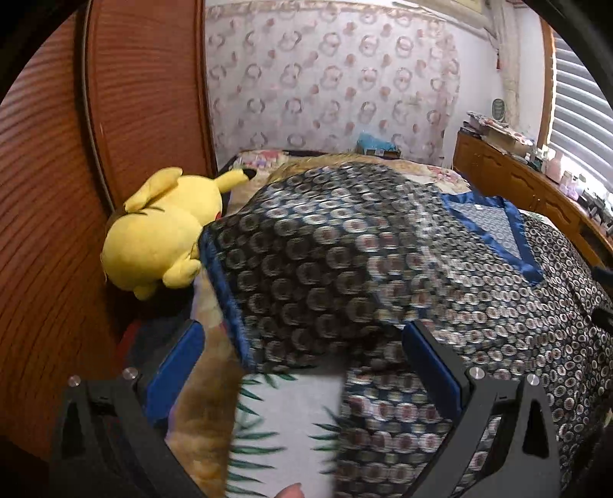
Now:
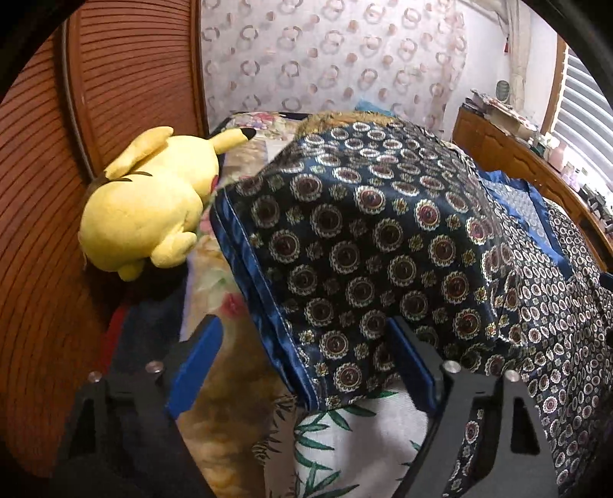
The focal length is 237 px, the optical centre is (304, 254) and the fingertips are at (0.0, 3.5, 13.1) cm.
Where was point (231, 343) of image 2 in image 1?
[227, 354]
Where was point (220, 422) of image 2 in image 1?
[211, 420]
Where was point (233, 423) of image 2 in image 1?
[222, 422]
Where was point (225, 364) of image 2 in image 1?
[222, 373]
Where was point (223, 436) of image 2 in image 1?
[213, 432]
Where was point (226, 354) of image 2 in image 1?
[221, 364]
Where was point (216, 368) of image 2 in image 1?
[212, 375]
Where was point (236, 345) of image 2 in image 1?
[231, 356]
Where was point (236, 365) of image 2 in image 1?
[231, 374]
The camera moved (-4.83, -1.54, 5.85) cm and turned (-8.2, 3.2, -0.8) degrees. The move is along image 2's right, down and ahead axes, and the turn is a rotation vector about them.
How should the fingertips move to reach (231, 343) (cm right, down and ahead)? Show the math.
In image 1: (227, 354)
Lens distortion: too large to triangulate
Depth ≈ 34.0 cm
Right of the camera ≈ -11.3 cm
Down from the camera ≈ 13.9 cm
Offset = (right, down, depth) - fingertips = (-11.3, 13.9, 34.0) - (0.0, 3.5, 13.1) = (-11.3, 10.4, 20.9) cm
Between the fingers? no
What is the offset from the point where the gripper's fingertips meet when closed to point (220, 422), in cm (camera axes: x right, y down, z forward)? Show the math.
In image 1: (211, 420)
Lens distortion: too large to triangulate
Depth ≈ 25.6 cm
Right of the camera ≈ -11.9 cm
Down from the camera ≈ 23.8 cm
Offset = (right, down, depth) - fingertips = (-11.9, 23.8, 25.6) - (0.0, 3.5, 13.1) = (-11.9, 20.3, 12.5) cm
Between the fingers? no
